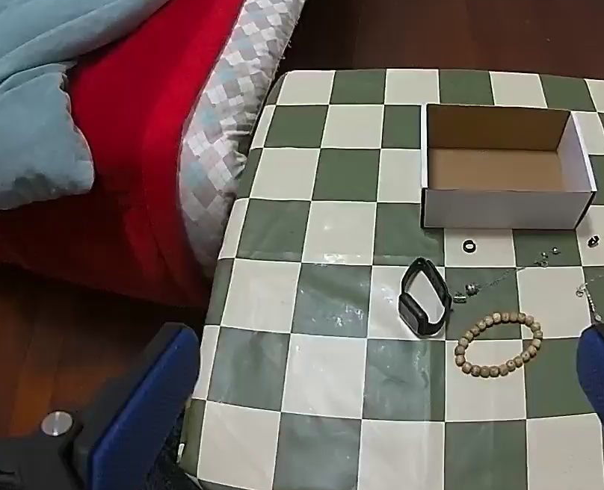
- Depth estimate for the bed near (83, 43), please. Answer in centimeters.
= 64.5
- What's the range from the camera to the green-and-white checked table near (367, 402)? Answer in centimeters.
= 41.2
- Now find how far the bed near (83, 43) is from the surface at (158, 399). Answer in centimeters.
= 73.4
